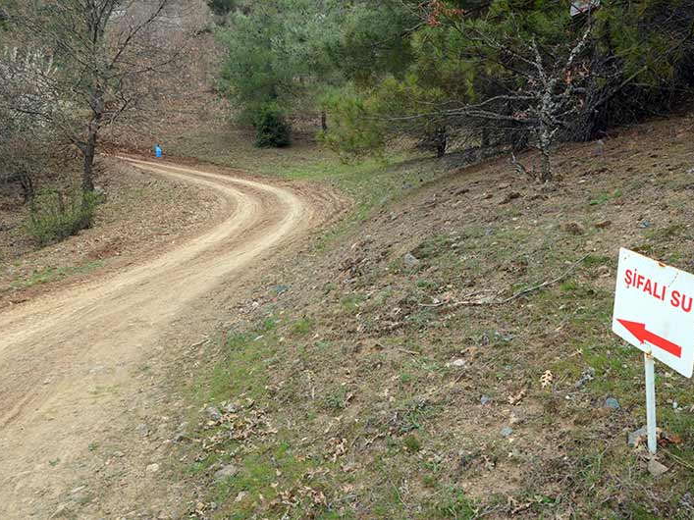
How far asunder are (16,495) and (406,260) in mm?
5272

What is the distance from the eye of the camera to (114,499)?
5.44 metres

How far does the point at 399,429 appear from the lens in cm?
485

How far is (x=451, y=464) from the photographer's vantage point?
425 centimetres

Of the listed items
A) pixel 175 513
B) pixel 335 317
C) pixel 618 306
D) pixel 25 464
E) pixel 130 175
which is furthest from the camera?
pixel 130 175

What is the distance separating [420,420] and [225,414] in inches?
96.3

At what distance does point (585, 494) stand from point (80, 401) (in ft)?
20.2

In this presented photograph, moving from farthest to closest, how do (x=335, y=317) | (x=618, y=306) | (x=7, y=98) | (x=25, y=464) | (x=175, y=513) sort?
(x=7, y=98) → (x=335, y=317) → (x=25, y=464) → (x=175, y=513) → (x=618, y=306)

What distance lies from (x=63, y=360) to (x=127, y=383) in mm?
1459

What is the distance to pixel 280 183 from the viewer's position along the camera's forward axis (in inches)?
934

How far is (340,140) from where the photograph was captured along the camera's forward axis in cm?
1300

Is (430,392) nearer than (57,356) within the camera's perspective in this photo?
Yes

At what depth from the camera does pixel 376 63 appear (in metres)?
13.9

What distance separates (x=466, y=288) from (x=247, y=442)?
294 cm

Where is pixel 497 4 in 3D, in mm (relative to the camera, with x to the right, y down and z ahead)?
(2584, -4398, 10066)

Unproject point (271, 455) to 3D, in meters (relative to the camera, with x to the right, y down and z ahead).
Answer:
(-0.68, 1.77, 5.32)

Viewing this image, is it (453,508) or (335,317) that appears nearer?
(453,508)

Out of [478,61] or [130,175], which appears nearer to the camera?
[478,61]

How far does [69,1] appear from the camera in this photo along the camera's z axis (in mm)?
16976

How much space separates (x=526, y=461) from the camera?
3991 millimetres

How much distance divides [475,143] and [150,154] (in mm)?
21018

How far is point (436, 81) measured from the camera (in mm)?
11913

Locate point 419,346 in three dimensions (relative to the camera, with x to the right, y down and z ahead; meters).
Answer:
(0.74, 0.88, 5.94)
